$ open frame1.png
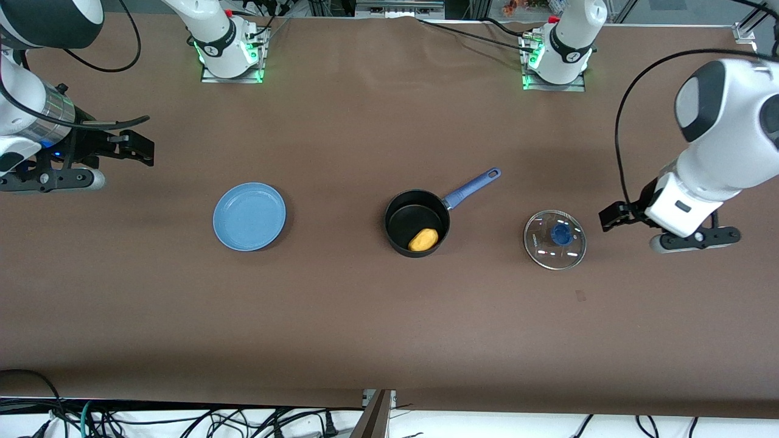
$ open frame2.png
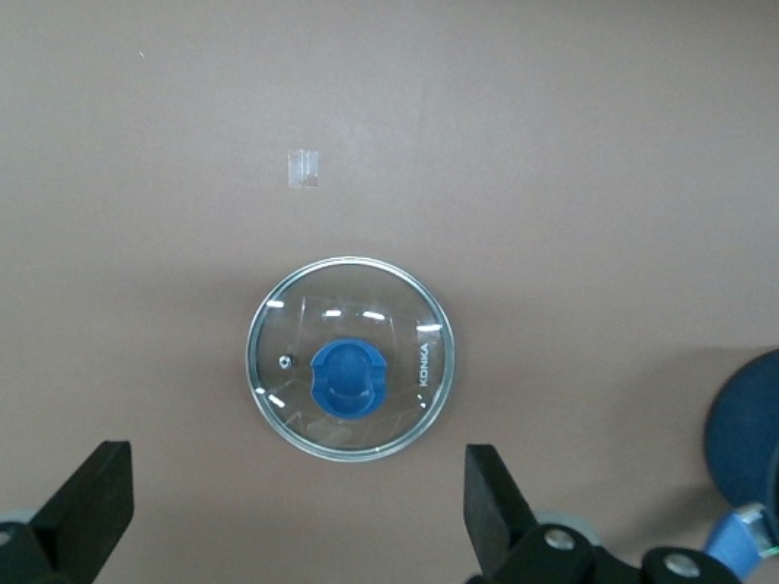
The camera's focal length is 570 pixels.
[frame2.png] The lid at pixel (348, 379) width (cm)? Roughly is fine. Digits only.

17

